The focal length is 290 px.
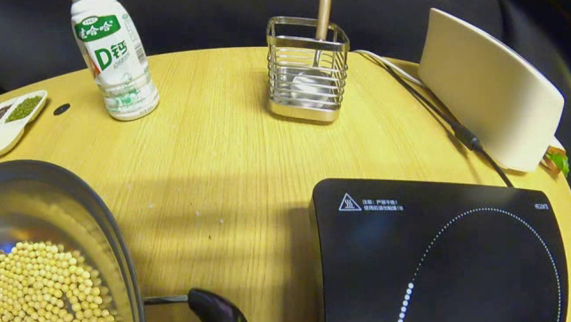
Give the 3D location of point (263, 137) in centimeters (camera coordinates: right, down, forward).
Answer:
(-2.2, -2.7, 29.1)

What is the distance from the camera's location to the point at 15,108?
0.308 metres

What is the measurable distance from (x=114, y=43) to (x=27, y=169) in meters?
0.172

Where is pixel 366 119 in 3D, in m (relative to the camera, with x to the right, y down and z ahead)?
(0.100, -0.058, 0.333)

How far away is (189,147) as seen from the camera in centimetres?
27.1

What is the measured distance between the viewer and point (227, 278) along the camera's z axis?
0.176m

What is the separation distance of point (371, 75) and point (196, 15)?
0.358 m

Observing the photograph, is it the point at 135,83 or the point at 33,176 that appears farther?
the point at 135,83

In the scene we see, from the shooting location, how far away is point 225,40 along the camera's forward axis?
56.6cm

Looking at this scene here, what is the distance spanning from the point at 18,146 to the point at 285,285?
15.36 inches

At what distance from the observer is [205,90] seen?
0.357 m

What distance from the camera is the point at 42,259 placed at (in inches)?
5.51

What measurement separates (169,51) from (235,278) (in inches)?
22.38

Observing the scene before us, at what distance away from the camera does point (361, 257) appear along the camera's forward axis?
5.74 inches

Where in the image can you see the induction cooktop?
(436,289)

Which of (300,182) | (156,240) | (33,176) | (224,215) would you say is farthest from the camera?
(300,182)

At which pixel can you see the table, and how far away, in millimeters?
(225, 157), 264 millimeters

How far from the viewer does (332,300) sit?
0.127m

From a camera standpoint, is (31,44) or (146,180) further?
(31,44)
